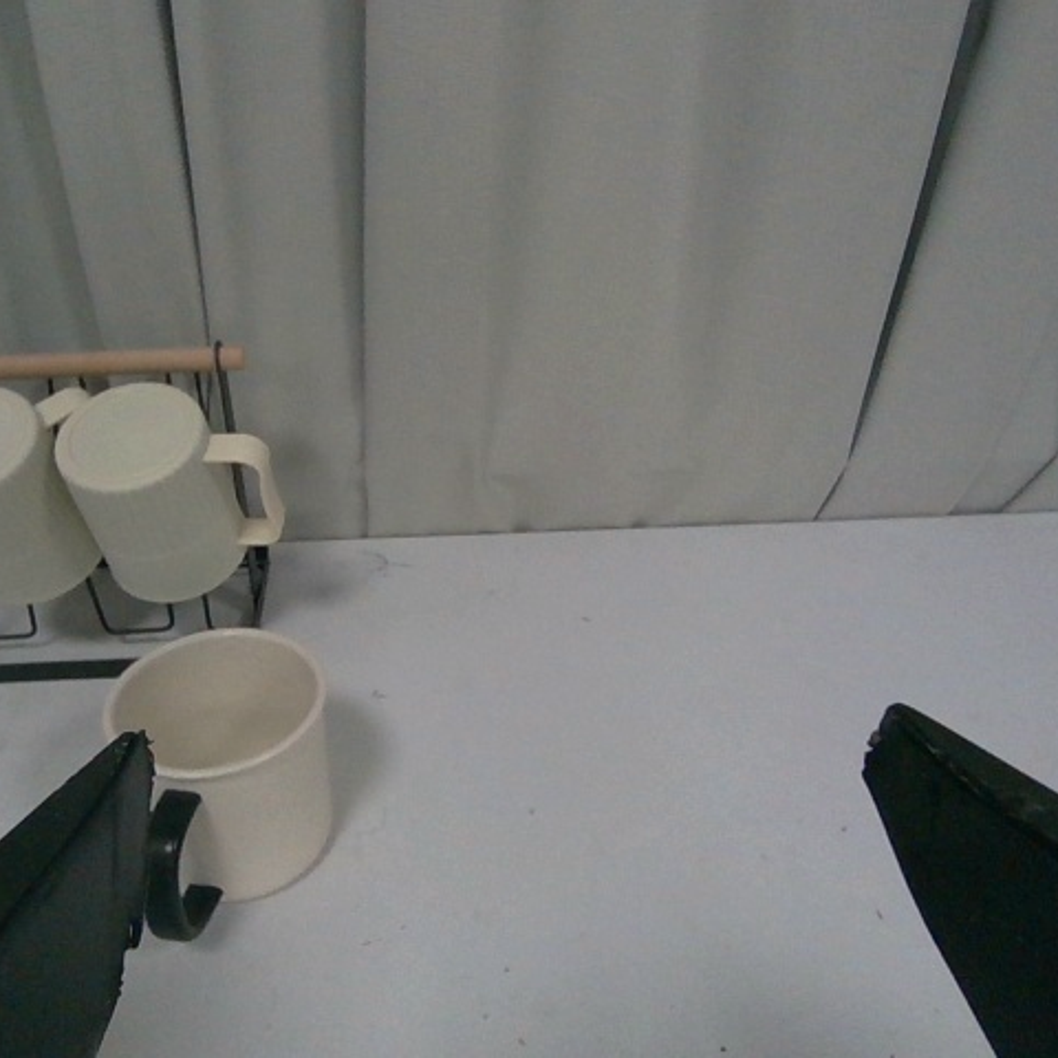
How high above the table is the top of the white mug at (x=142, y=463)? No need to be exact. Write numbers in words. seventeen centimetres
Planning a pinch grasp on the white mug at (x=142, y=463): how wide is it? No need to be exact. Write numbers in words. nine centimetres
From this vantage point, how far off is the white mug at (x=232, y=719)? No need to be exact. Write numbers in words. forty-three centimetres
